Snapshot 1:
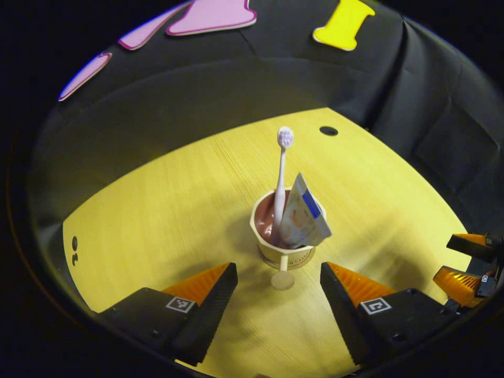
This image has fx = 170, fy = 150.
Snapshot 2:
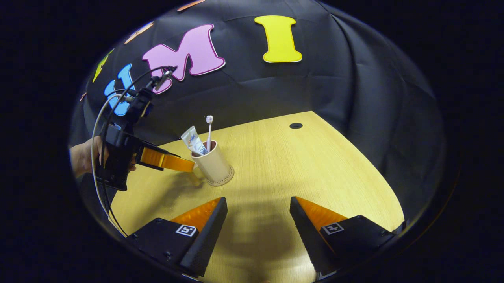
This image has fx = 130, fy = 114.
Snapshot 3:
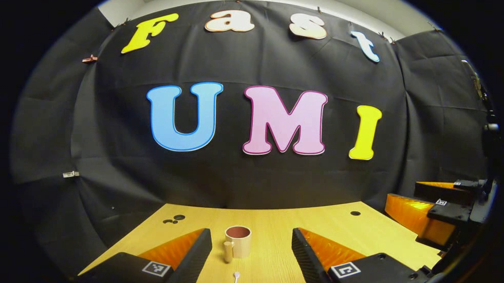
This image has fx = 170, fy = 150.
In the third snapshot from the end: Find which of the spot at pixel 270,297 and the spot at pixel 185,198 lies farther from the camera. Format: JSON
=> {"value": "spot at pixel 185,198"}
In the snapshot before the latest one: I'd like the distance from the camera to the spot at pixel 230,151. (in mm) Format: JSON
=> {"value_mm": 454}
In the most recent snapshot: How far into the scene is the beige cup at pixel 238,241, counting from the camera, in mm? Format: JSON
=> {"value_mm": 359}
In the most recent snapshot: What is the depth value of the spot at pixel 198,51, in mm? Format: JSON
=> {"value_mm": 588}
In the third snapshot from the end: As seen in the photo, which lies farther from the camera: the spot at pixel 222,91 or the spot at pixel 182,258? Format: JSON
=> {"value": "spot at pixel 222,91"}
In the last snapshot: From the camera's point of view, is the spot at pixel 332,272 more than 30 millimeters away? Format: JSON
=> {"value": true}
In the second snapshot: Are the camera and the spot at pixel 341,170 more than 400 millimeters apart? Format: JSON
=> {"value": false}
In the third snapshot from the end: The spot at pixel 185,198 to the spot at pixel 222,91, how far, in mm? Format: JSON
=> {"value_mm": 251}
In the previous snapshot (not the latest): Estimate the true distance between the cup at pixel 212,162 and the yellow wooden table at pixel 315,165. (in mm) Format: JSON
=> {"value_mm": 260}
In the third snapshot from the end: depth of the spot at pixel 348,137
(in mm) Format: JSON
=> {"value_mm": 394}
